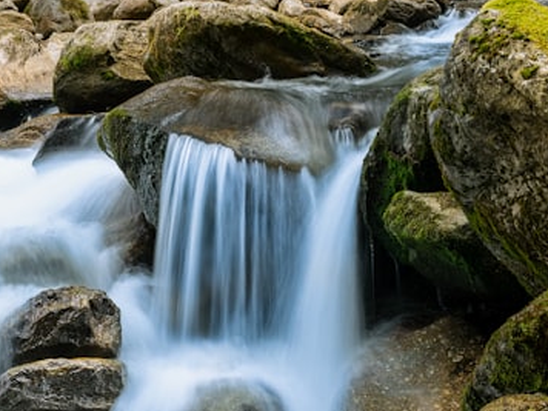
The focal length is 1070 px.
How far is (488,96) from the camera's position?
506cm

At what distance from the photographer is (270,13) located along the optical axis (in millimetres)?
9579

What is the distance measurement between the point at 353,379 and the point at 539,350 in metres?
1.53

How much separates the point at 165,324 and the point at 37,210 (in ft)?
7.13

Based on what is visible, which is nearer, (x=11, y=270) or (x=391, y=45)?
(x=11, y=270)

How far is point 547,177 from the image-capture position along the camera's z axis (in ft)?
16.1

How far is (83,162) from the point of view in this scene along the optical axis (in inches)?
372

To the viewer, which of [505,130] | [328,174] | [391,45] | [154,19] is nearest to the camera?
[505,130]

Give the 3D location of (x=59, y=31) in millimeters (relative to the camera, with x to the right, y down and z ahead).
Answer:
(-2718, -2190, 13535)

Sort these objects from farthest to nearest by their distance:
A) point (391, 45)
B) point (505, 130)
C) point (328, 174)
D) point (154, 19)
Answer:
1. point (391, 45)
2. point (154, 19)
3. point (328, 174)
4. point (505, 130)

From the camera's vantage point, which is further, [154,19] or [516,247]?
[154,19]

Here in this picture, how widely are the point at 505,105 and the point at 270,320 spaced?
8.47 feet

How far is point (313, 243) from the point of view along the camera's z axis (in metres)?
7.09

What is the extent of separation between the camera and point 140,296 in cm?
745

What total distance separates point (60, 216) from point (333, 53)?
2.92 metres

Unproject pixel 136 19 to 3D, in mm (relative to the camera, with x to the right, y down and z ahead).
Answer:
(-1777, -2374, 13839)

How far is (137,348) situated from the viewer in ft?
22.7

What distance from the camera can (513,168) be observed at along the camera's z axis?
5.05 m

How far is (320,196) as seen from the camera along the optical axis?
23.9 ft

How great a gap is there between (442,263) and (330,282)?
1005mm

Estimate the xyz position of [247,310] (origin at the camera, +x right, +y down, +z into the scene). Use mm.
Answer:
(-182, 697, 7108)

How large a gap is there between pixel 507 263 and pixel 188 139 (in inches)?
110
